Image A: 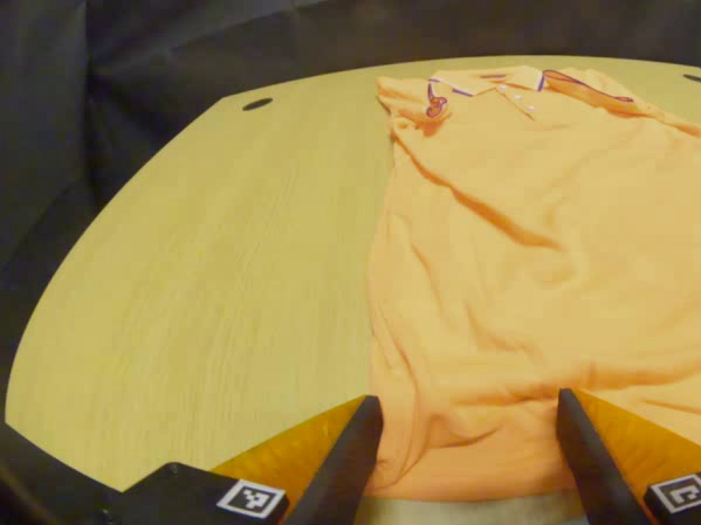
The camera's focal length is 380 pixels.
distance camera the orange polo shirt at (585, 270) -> 7.2 in
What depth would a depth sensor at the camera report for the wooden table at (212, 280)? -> 10.6 in
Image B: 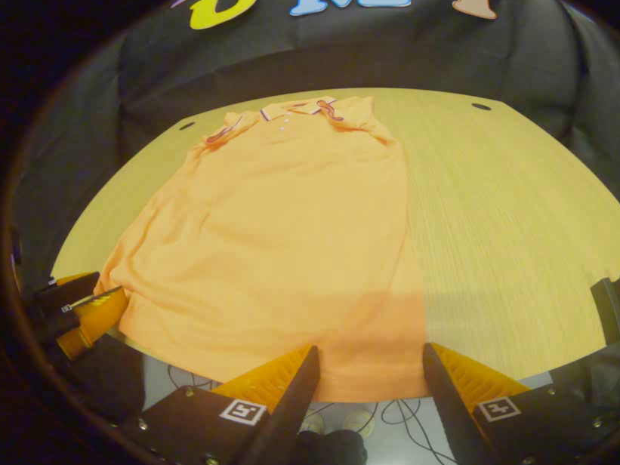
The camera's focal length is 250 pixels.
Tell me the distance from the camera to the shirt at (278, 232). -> 8.3 in
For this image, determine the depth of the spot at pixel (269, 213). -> 9.2 in
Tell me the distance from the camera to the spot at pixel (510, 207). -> 7.3 in
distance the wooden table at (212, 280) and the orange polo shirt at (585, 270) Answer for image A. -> 10.0 in
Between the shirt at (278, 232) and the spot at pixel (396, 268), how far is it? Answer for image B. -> 4.2 in
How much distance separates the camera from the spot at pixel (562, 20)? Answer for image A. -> 20.6 in
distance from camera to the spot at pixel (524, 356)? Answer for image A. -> 6.1 in
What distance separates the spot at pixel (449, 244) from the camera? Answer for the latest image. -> 6.8 in
